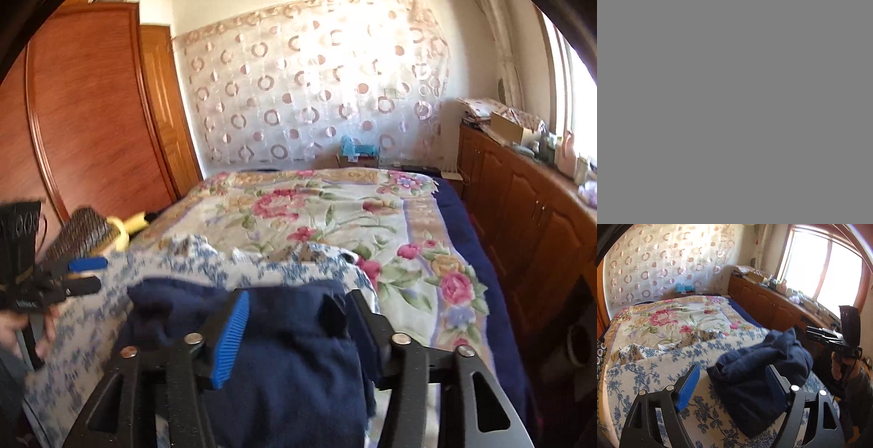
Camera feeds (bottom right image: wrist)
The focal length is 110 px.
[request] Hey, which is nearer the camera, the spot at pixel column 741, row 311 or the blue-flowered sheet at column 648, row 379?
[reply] The blue-flowered sheet at column 648, row 379, by the look of it.
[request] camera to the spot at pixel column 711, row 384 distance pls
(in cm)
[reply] 19cm.
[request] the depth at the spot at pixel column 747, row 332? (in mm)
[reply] 335mm, roughly.
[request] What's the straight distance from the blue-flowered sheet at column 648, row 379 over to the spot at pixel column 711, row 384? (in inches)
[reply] 5in
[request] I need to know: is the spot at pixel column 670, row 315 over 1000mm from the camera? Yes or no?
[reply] No
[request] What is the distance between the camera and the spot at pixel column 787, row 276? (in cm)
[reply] Its depth is about 134cm.
